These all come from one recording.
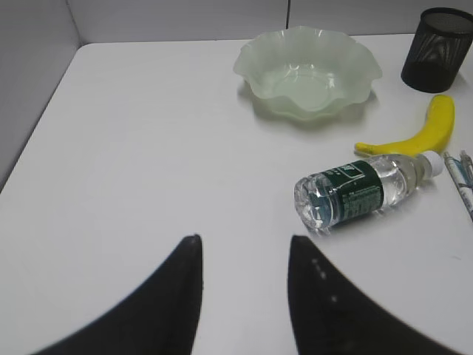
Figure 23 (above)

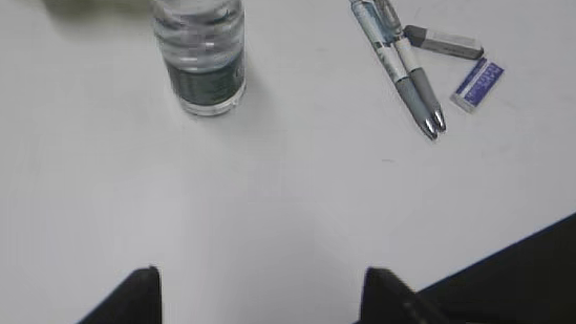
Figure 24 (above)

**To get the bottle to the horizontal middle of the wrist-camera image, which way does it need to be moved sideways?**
right

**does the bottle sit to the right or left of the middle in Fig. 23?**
right

